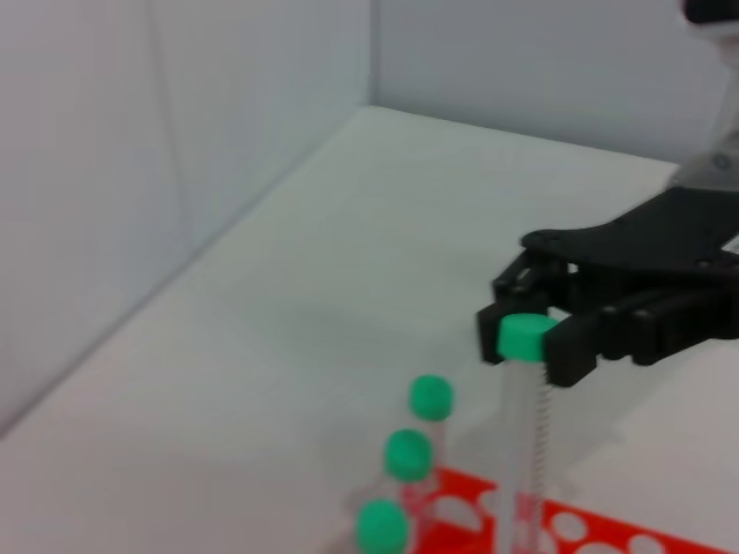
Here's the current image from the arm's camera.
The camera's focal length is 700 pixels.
**Question:** From the viewpoint of this shot, is pixel 344,67 under 12 inches away?
**Answer:** No.

**Question:** Checking: how far is pixel 403,281 from my camera right now? Give it in inches.
**Answer:** Approx. 23.0 inches.

**Question:** Which has the larger distance to the camera, pixel 695,392 or pixel 370,126?
**Answer:** Pixel 370,126.

**Question:** Distance between pixel 370,126 and pixel 180,224 please
Give it in inches.
**Answer:** Approx. 12.7 inches.

**Question:** How far back from the lens is pixel 387,361? Give it in inches.
**Answer:** Approx. 20.0 inches.

